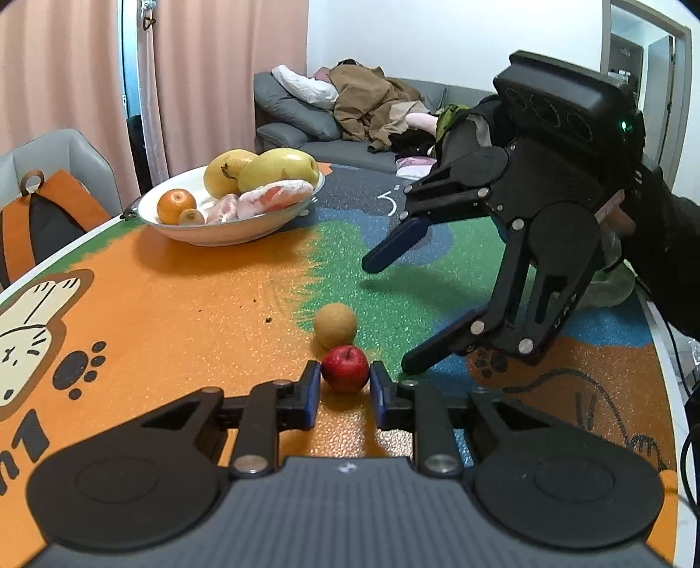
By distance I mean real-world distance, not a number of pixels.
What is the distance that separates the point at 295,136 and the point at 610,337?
205.2 centimetres

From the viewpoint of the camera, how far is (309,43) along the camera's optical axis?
2.07 meters

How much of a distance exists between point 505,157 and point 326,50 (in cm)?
270.0

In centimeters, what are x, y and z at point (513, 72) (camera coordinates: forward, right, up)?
(13.5, 9.4, 12.5)

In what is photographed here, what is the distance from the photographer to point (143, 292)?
233mm

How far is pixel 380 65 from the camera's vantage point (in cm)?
204.1

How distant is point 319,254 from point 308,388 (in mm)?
175

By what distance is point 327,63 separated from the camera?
2.18m

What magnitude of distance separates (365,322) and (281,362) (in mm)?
62

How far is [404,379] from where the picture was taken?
178 millimetres

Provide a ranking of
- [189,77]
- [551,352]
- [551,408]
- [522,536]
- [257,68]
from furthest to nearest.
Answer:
[257,68] > [189,77] > [551,352] > [551,408] > [522,536]

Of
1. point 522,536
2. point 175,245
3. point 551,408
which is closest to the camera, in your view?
point 522,536

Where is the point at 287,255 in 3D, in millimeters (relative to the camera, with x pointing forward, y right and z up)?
(279, -51, 31)

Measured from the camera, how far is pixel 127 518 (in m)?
0.04

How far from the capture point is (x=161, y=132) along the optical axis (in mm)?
1281

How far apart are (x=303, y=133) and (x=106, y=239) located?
74.09 inches

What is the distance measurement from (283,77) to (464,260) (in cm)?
216.6

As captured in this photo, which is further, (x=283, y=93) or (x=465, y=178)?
(x=283, y=93)

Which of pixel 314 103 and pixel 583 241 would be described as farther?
pixel 314 103

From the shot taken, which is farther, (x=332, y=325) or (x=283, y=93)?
(x=283, y=93)

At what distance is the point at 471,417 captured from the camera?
0.303 feet

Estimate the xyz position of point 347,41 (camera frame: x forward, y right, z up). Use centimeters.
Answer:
(200.8, 0.4, 197.9)

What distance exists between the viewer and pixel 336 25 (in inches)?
76.44
